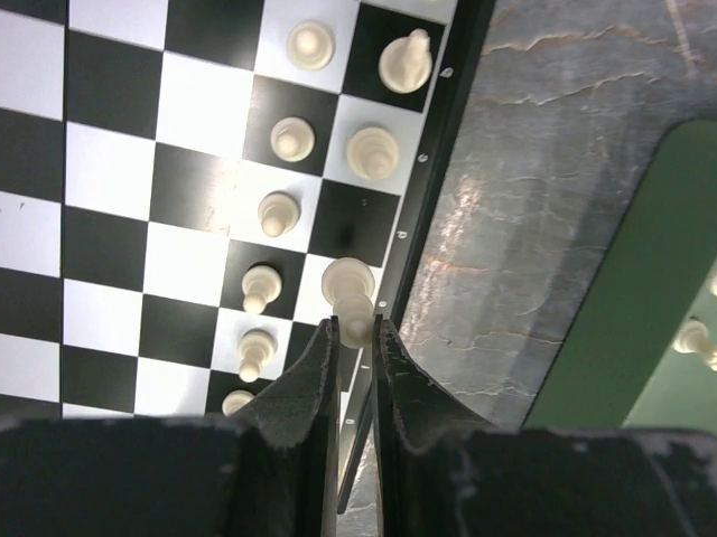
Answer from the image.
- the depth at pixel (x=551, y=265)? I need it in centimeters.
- Approx. 22.4 cm.
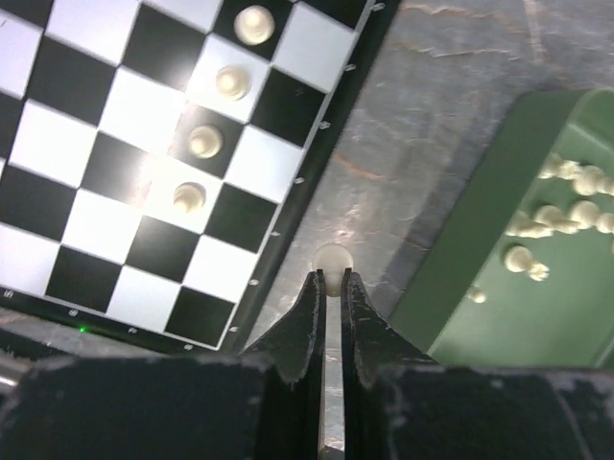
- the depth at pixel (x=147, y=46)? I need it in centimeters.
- Approx. 19.9 cm.
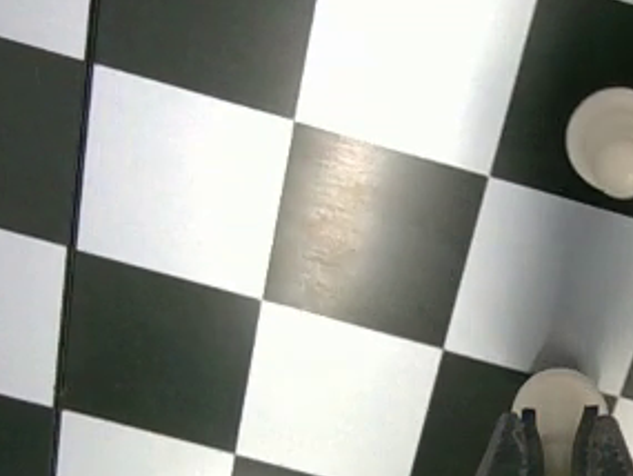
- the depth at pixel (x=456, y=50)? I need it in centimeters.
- Approx. 14.8 cm.
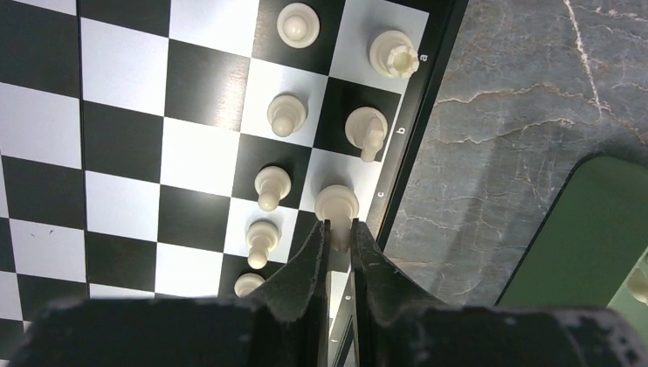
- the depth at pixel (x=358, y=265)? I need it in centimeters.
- Approx. 9.9 cm.
